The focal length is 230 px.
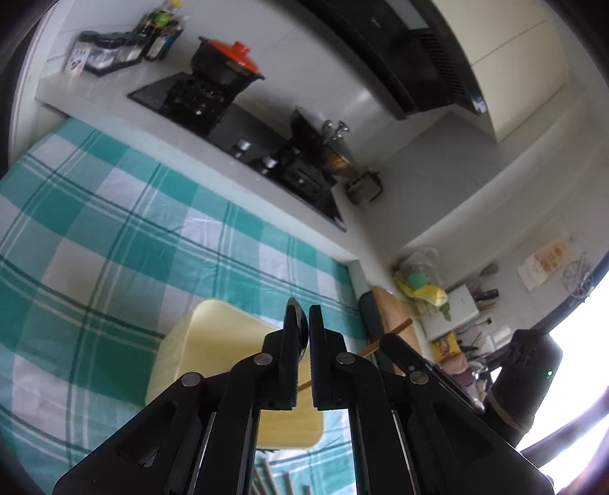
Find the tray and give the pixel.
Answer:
(213, 342)

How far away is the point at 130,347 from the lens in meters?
0.21

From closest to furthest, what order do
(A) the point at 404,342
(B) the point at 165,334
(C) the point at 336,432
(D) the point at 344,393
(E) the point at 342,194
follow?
(D) the point at 344,393, (A) the point at 404,342, (B) the point at 165,334, (C) the point at 336,432, (E) the point at 342,194

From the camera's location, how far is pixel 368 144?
1036mm

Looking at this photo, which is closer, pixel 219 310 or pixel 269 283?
pixel 219 310

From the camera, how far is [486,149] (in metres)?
0.69

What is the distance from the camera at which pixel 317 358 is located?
81 millimetres

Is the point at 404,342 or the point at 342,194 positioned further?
the point at 342,194

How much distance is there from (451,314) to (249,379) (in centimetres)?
97.8

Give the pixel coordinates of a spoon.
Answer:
[301,331]

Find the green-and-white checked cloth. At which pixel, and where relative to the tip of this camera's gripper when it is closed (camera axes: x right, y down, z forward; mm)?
[114,236], offset (-273, -57, 131)

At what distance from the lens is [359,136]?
100.1cm

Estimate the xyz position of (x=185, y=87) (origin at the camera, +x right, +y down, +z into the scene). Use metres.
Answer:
(-0.320, -0.454, 0.469)

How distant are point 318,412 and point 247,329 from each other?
0.12 metres

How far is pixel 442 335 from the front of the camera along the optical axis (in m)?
0.82

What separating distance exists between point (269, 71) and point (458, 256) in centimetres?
108.6

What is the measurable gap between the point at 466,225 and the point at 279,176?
784 millimetres

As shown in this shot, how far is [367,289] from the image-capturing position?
25.62 inches

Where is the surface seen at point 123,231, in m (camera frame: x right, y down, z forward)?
(-0.267, -0.031, 0.277)
